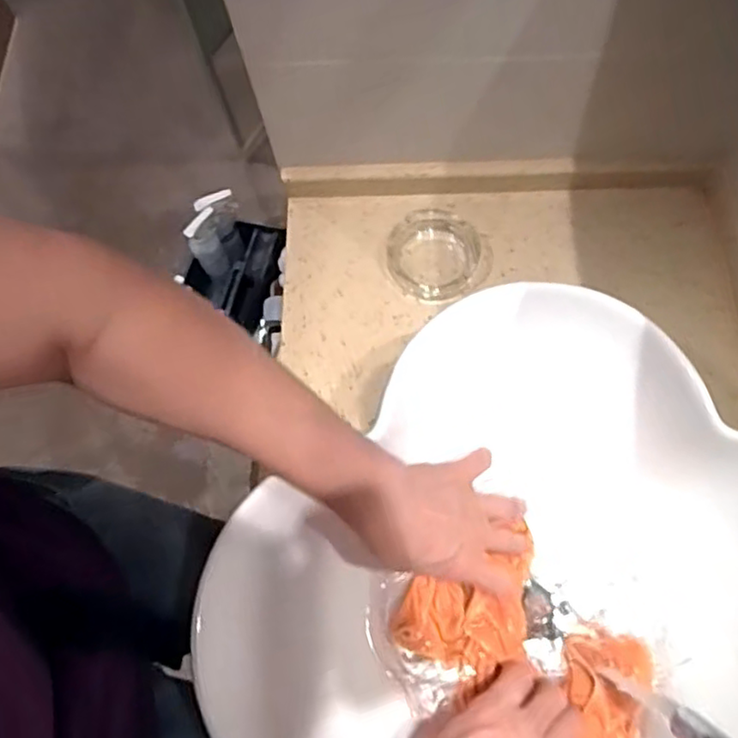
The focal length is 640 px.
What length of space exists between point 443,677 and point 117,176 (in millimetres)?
1546

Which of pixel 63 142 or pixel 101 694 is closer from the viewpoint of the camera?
pixel 101 694

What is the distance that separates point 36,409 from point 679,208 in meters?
1.158

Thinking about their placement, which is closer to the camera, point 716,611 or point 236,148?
point 716,611

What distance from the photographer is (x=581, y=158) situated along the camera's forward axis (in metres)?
0.733

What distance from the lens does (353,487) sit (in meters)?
0.421

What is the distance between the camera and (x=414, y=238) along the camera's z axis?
757 mm

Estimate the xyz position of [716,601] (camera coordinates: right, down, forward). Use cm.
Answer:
(28.6, 19.0, 52.1)

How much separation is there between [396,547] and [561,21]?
48.7cm

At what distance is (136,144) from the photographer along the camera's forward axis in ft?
5.460

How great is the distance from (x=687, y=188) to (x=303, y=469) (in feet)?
1.957

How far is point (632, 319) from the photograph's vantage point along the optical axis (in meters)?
0.507

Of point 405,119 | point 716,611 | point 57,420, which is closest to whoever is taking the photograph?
point 716,611

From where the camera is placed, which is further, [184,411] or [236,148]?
[236,148]

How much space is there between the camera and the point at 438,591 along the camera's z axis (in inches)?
21.83

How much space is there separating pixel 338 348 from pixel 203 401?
383 millimetres

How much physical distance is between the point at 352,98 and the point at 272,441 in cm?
44.7

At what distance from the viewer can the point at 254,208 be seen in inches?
65.31

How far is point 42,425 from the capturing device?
127.2cm

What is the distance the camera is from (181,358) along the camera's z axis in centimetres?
34.0

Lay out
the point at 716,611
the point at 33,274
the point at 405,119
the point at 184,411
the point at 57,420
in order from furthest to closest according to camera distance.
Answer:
the point at 57,420 → the point at 405,119 → the point at 716,611 → the point at 184,411 → the point at 33,274

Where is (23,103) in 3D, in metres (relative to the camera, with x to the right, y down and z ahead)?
(-0.926, -0.714, 1.745)

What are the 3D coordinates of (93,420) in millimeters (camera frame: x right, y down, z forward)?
(-548, 103, 1304)
